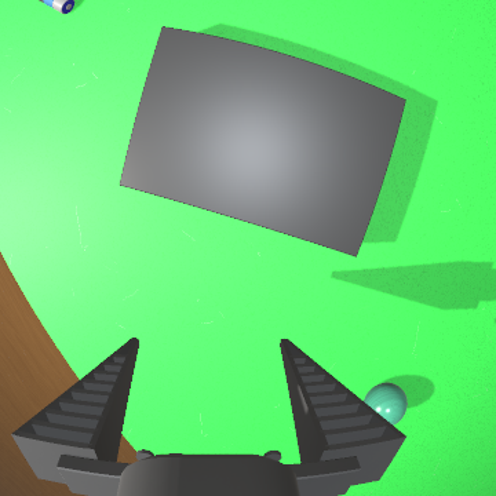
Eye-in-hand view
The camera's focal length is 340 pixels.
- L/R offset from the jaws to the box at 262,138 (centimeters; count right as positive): +3
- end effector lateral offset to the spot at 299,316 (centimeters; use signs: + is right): +7
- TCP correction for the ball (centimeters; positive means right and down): [+14, +10]
